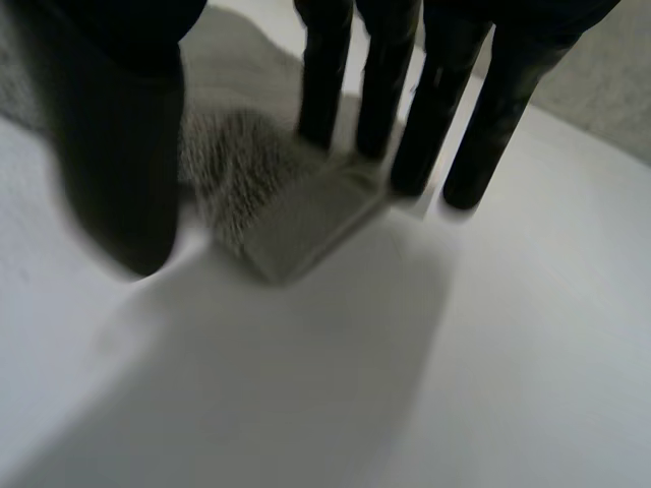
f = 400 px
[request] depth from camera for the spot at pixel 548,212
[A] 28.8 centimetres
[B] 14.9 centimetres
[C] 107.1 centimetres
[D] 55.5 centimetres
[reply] [A] 28.8 centimetres
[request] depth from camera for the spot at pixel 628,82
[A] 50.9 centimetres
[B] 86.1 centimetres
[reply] [A] 50.9 centimetres
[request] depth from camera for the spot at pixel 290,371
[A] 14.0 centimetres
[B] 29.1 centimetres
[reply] [A] 14.0 centimetres
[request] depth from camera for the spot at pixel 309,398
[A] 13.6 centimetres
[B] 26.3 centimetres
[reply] [A] 13.6 centimetres
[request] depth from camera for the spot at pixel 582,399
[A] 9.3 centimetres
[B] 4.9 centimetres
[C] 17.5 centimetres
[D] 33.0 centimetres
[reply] [C] 17.5 centimetres
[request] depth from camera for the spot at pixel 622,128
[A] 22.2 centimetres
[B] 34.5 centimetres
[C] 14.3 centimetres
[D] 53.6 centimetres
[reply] [D] 53.6 centimetres
